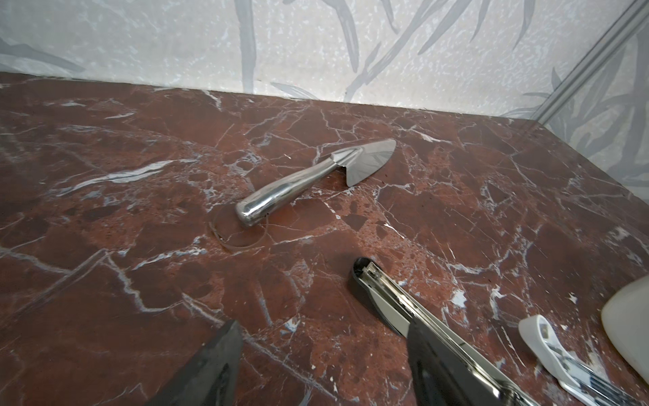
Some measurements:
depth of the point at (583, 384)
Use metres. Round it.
0.19

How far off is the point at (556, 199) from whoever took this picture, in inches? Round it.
16

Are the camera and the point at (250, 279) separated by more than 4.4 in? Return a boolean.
true

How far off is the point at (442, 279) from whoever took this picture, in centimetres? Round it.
25

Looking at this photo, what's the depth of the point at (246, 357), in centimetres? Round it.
17

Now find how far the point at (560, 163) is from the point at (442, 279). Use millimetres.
477

